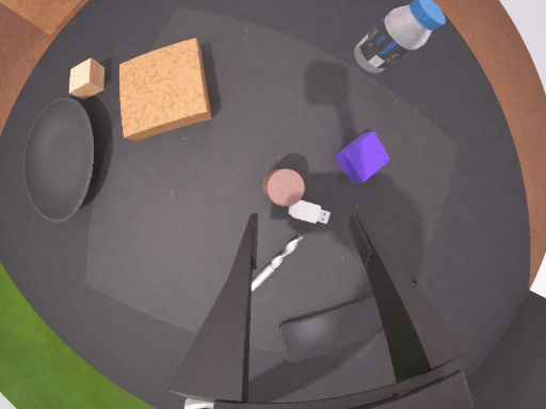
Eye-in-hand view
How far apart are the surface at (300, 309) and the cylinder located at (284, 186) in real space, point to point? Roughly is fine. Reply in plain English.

The estimated distance from the cylinder located at (284, 186) to the surface at (300, 309) is 6 inches.

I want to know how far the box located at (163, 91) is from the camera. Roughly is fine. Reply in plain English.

The range from the camera to the box located at (163, 91) is 6 inches.

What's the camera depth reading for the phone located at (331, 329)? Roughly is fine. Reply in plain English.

From the lens, the phone located at (331, 329) is about 9 inches away.

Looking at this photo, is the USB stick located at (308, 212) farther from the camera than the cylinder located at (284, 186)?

Yep

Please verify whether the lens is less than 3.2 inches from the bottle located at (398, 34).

Nope

